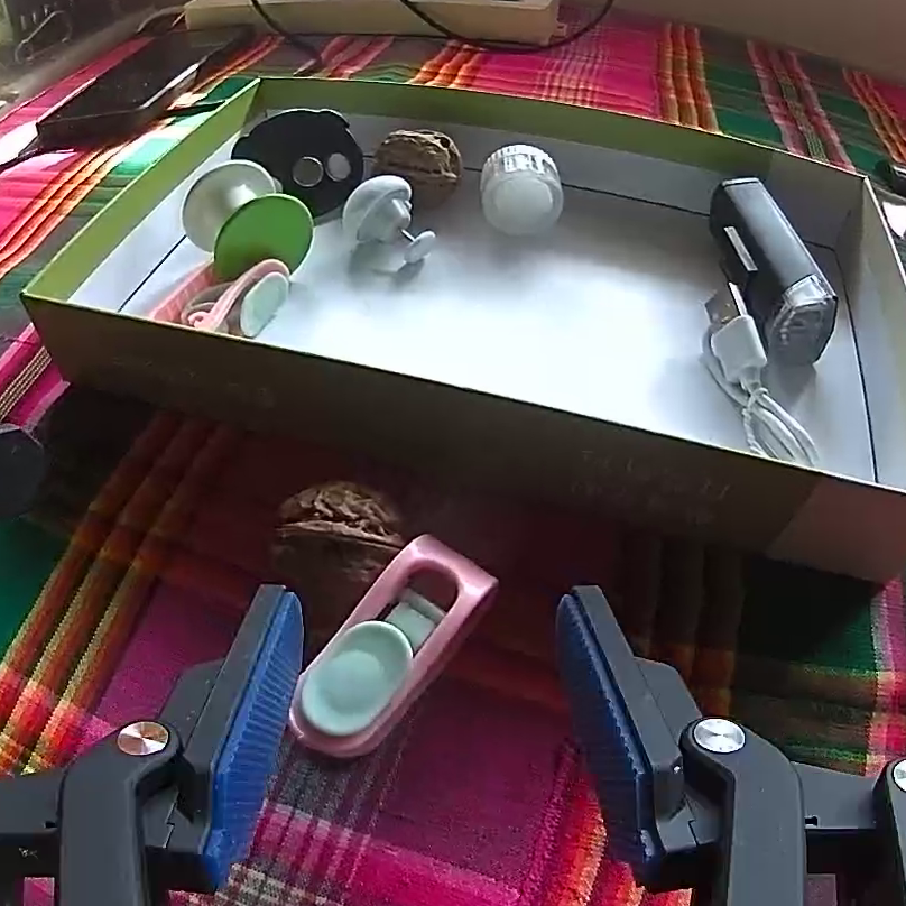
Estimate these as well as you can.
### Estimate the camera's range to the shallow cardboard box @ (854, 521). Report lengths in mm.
Its depth is about 129 millimetres.

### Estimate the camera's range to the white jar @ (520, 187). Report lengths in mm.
Its depth is about 214 millimetres.

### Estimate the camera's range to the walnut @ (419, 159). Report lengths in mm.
Its depth is about 223 millimetres.

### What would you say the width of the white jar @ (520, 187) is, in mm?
Probably around 27 millimetres.

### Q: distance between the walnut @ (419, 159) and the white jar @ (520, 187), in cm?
Looks like 3.7 centimetres.

